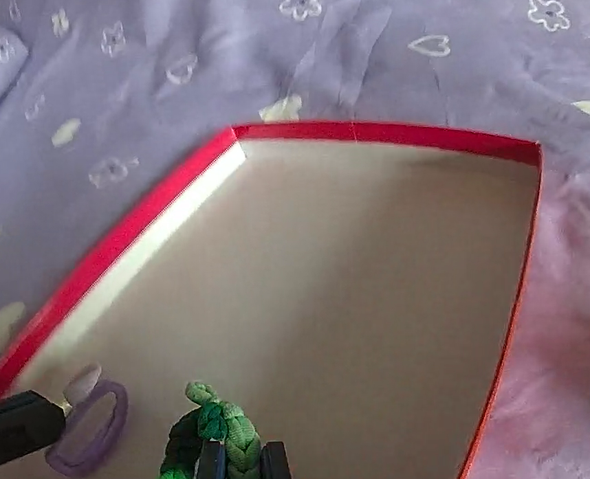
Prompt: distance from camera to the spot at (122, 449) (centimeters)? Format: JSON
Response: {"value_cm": 14.7}

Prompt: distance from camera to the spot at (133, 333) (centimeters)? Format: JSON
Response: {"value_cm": 20.0}

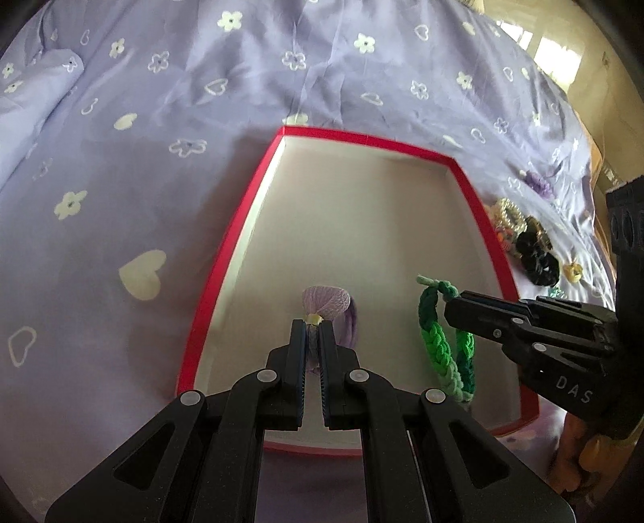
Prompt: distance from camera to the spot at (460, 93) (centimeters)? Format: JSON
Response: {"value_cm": 36.6}

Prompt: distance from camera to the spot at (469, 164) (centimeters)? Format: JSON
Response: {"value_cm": 28.6}

